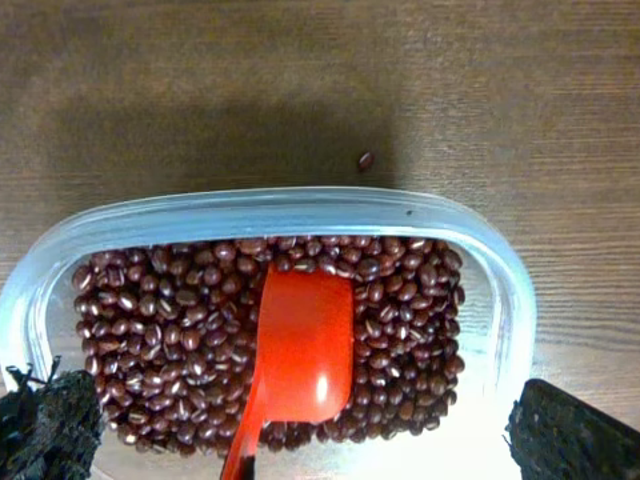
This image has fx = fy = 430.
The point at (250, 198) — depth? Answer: 0.119 m
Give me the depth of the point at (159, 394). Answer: 0.157 m
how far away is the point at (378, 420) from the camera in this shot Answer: 0.169 m
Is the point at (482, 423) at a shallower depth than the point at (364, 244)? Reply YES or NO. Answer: NO
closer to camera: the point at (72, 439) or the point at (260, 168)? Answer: the point at (72, 439)
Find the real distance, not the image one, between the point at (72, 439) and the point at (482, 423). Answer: 0.218 m
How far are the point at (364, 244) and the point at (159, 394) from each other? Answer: 0.093 m
